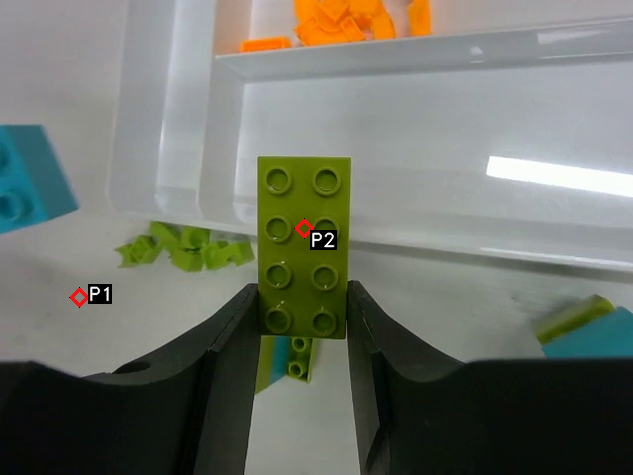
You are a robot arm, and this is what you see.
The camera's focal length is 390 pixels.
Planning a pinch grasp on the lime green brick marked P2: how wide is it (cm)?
3.0 cm
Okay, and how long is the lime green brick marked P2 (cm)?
6.1 cm
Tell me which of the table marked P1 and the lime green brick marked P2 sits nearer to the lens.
the lime green brick
